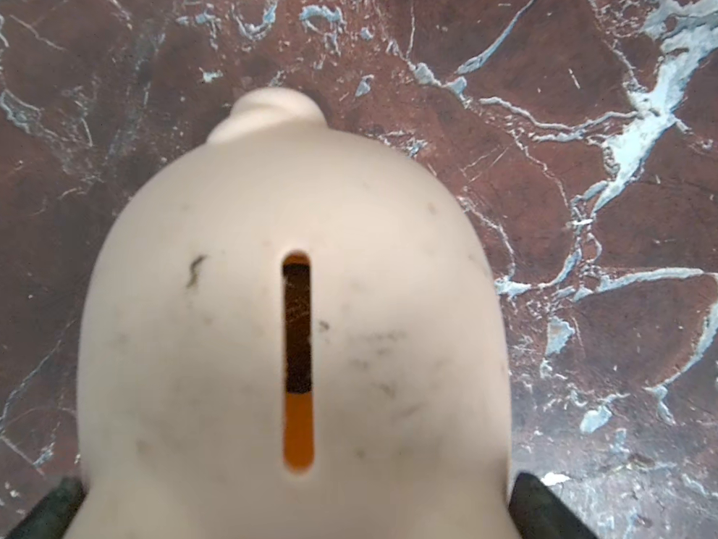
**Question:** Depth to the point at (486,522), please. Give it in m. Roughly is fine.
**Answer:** About 0.08 m.

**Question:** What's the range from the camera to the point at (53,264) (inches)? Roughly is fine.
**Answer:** About 6 in.

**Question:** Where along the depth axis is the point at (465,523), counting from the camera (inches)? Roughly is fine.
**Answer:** About 3 in.

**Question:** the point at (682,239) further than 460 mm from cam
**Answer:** No.

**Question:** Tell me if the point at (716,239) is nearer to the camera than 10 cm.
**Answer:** No.

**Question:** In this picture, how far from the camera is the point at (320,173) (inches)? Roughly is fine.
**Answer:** About 3 in.

